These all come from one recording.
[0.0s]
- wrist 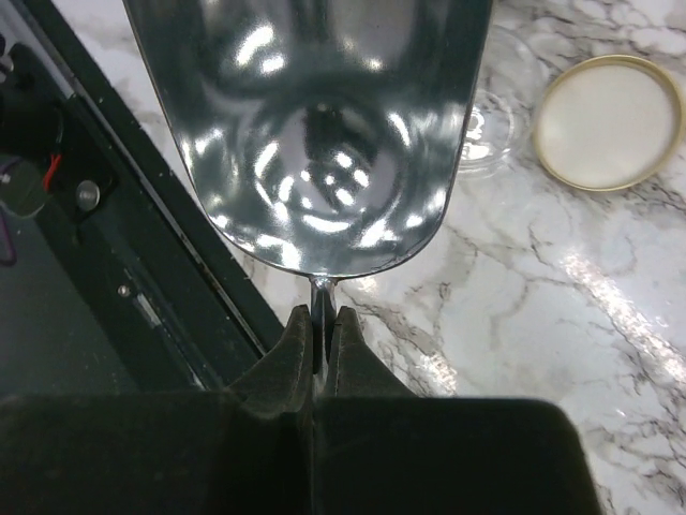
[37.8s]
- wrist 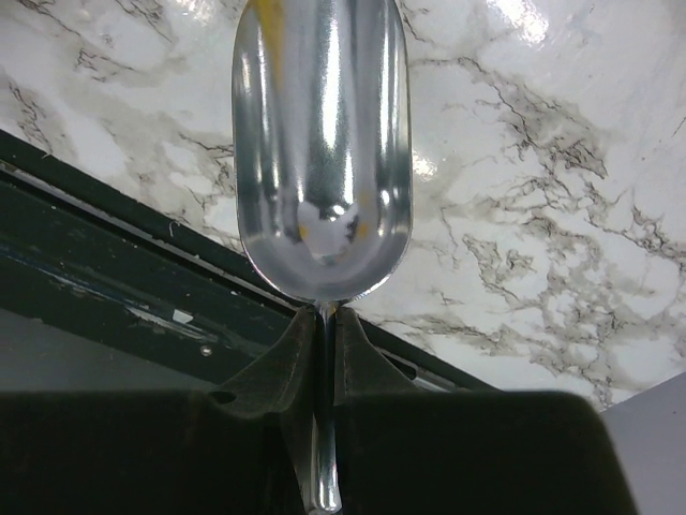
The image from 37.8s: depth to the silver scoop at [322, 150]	0.122 m
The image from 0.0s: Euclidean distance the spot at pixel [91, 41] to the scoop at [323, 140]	0.427 m
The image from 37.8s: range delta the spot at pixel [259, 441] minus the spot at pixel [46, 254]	-0.261 m
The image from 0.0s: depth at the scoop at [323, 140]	0.117 m
